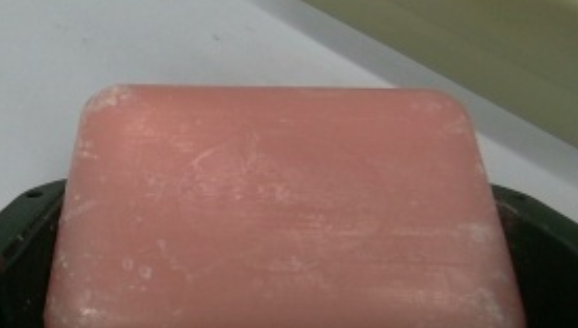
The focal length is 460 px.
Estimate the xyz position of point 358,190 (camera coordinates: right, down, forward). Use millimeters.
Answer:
(11, 4, 76)

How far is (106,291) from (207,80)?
2.92 inches

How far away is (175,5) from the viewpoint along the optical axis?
0.449 feet

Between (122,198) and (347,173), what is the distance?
0.037 metres

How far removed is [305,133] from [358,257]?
2.3 cm

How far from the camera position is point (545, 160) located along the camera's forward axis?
12.3 centimetres

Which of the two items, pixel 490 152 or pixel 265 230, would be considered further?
pixel 490 152

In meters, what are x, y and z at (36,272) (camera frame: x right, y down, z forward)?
(-0.039, 0.017, 0.066)

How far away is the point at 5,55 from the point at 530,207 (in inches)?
5.19

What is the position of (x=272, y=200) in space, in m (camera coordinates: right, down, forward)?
(-0.003, 0.006, 0.073)

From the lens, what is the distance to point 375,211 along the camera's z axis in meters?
0.074

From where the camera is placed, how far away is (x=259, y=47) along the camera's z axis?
0.132m

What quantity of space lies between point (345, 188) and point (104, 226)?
3.9 centimetres

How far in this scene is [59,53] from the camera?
123 millimetres

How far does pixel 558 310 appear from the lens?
0.072 meters

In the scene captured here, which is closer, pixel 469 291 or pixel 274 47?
pixel 469 291

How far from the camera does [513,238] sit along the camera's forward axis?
0.264ft

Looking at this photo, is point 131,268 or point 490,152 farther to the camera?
point 490,152

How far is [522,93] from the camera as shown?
0.406 ft

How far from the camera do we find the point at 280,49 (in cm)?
13.2

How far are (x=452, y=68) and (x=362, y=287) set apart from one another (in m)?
0.082
